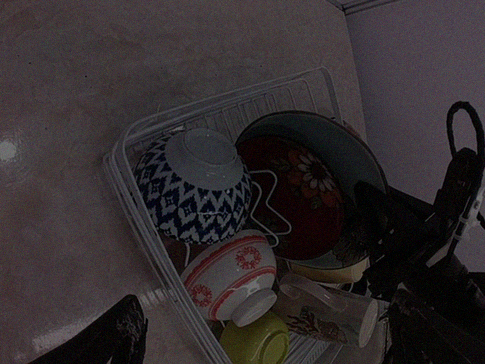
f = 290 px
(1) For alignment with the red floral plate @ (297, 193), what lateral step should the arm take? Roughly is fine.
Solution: 39 millimeters to the right
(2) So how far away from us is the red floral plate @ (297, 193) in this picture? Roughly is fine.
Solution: 307 millimeters
